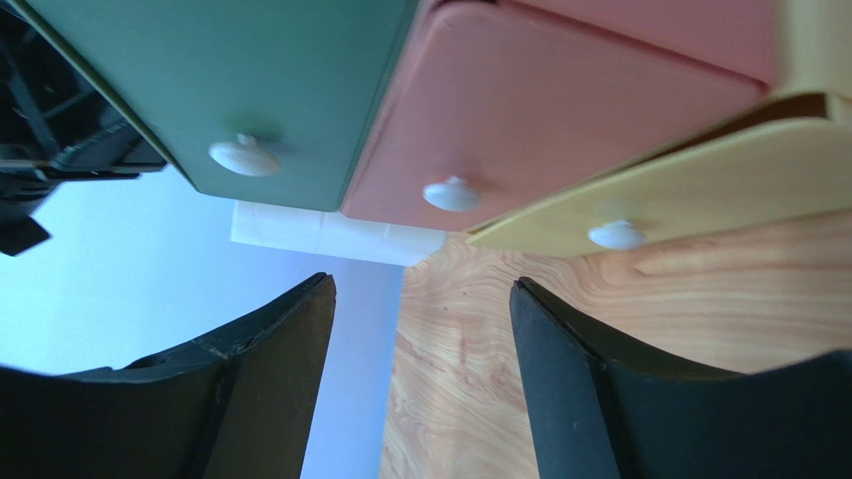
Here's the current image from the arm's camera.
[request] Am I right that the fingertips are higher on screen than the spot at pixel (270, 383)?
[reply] Yes
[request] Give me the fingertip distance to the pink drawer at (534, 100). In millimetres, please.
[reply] 76 mm
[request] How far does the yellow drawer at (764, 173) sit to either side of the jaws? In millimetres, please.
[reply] Right 94 mm
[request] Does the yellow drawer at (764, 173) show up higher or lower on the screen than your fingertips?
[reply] Higher
